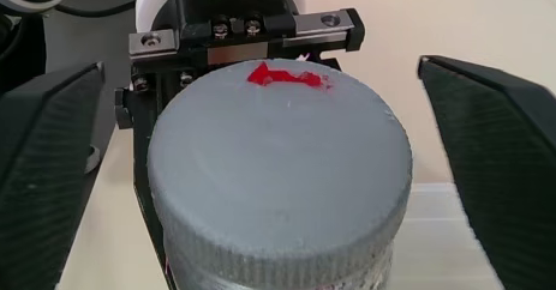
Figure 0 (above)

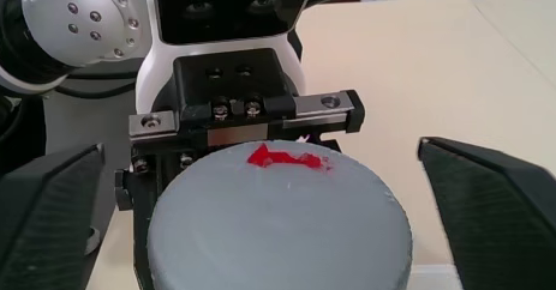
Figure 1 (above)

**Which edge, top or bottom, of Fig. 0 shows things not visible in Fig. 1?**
bottom

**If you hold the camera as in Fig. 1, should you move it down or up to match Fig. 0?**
down

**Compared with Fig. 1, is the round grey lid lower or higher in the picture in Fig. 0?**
higher

